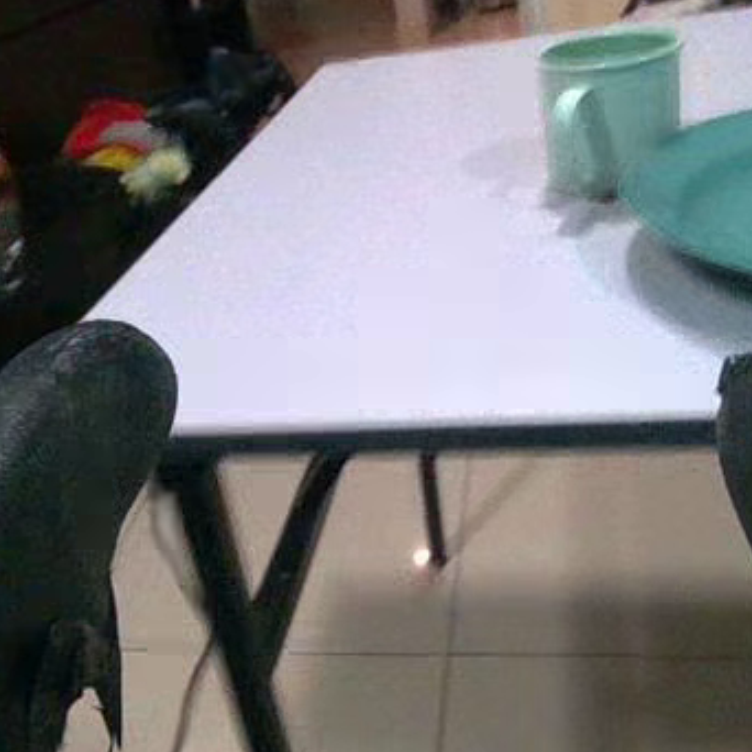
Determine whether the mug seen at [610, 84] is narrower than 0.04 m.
no
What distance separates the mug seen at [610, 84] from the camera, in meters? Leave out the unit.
0.443
